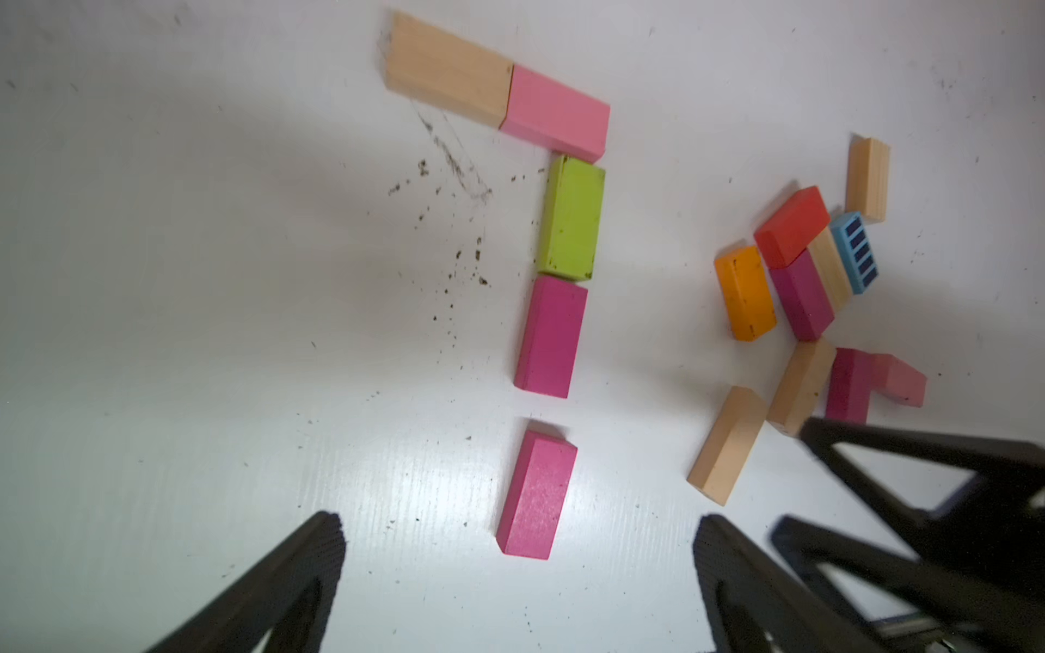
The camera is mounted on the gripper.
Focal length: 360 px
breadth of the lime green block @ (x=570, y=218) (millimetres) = 33
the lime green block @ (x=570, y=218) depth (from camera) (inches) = 7.9
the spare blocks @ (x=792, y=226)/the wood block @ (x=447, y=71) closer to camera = wood block
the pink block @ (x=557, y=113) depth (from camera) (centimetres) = 19.7
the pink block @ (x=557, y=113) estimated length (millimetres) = 58
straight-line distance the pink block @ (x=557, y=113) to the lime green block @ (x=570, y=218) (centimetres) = 5.3
